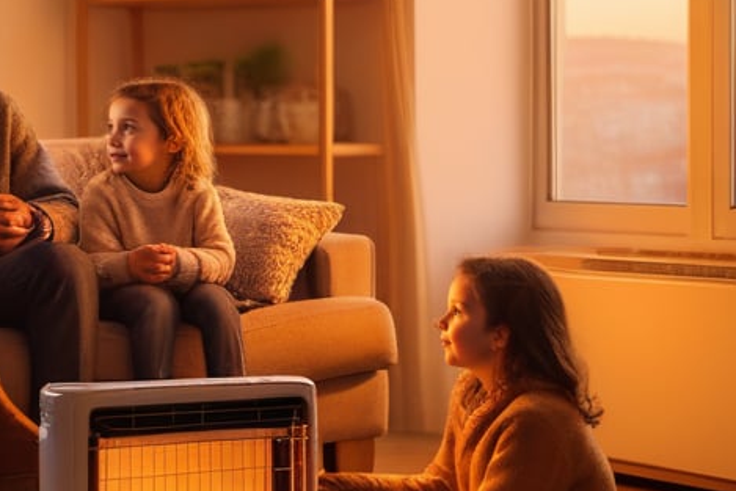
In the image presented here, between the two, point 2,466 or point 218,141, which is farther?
point 218,141

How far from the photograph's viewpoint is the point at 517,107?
523cm

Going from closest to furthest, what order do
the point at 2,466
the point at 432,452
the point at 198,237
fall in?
the point at 2,466
the point at 198,237
the point at 432,452

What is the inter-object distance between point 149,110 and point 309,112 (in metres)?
1.37

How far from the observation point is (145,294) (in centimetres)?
345

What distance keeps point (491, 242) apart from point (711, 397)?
1196 millimetres

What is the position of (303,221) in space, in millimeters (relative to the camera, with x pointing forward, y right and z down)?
(3953, -135, -49)

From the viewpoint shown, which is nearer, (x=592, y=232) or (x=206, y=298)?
(x=206, y=298)

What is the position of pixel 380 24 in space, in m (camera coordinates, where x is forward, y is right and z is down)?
(5.07, 0.03, -0.59)

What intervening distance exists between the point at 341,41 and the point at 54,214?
178 cm

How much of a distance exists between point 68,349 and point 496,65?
217 centimetres

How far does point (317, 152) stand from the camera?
488 centimetres

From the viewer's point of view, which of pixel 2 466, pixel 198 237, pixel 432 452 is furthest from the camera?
pixel 432 452

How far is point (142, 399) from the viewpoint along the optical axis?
2.57m

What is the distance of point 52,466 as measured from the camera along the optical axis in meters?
2.55

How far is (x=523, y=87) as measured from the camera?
523cm

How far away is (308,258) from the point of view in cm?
401

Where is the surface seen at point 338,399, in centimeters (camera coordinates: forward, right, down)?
(386, -6, 31)

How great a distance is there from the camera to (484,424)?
273 centimetres

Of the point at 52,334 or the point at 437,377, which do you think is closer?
the point at 52,334

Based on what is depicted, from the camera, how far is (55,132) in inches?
203

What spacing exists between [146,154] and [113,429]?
1.19m

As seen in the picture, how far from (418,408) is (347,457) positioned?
1.08 metres
